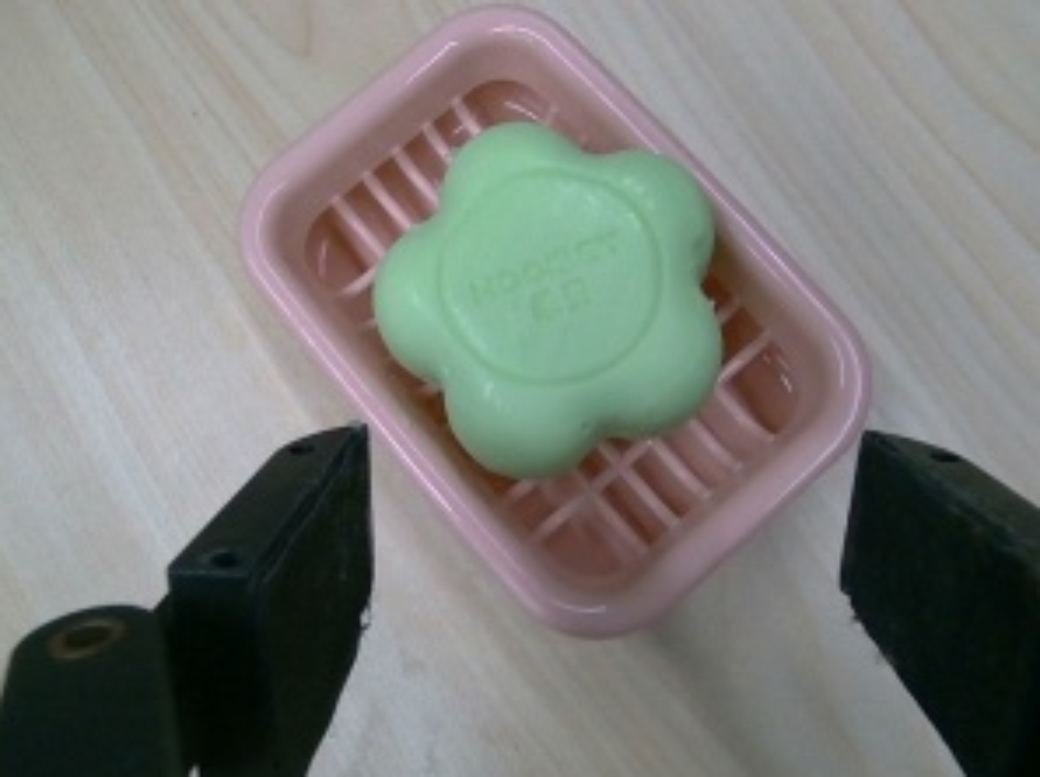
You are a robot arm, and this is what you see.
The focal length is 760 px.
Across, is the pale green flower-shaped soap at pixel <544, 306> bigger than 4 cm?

yes

